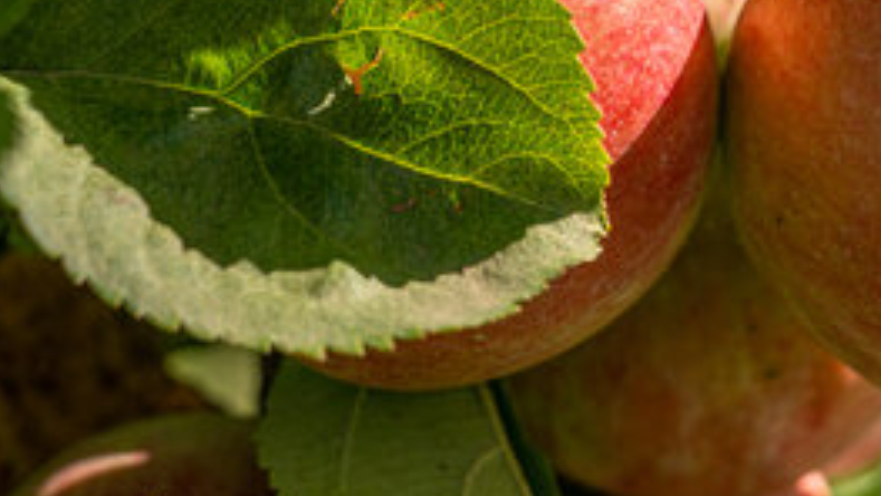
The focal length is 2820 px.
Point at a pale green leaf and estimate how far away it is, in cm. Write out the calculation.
Location: (313, 108)
Opposite edges: (5, 162), (587, 82)
Apparent size = sqrt((587 - 5)^2 + (162 - 82)^2) = 587 px
Real size: about 6.4 cm
Distance = focal length * real size / apparent size = 2820 * 6.4 / 587 = 30.7 cm
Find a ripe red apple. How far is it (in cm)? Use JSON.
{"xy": [614, 48], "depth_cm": 32.7}
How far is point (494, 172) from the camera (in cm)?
30.9
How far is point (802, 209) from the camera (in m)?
0.338
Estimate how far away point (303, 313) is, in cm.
29.8
